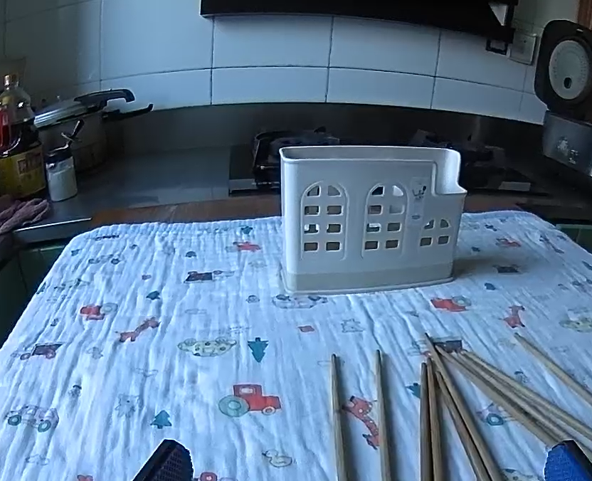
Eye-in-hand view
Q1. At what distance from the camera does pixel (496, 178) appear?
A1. 101.2 centimetres

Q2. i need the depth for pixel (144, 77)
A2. 115.1 centimetres

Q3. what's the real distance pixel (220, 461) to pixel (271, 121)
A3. 109.0 centimetres

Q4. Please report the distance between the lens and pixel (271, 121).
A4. 123.5 centimetres

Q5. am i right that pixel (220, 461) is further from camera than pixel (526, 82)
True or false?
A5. False

